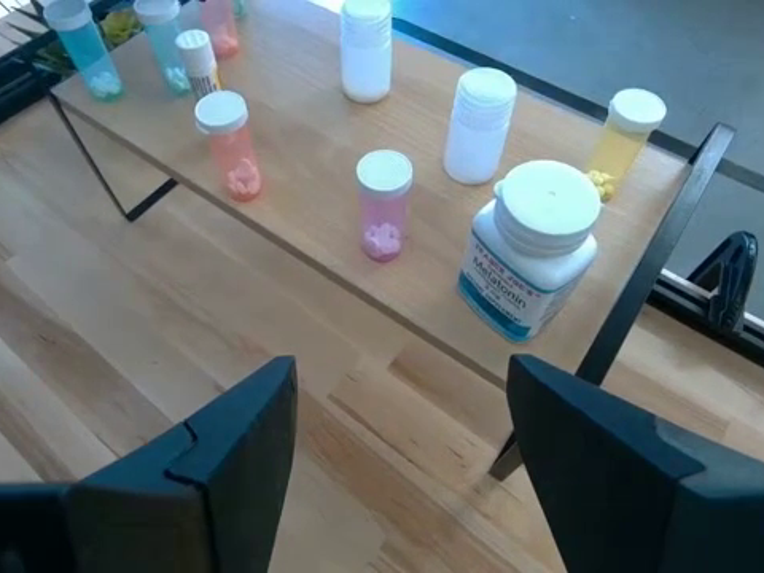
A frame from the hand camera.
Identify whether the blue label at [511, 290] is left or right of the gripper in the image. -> Right
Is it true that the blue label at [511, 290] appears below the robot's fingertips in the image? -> No
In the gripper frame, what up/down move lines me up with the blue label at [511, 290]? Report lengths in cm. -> Down: 2.6 cm
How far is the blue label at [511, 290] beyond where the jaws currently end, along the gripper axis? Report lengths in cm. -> 12.0 cm
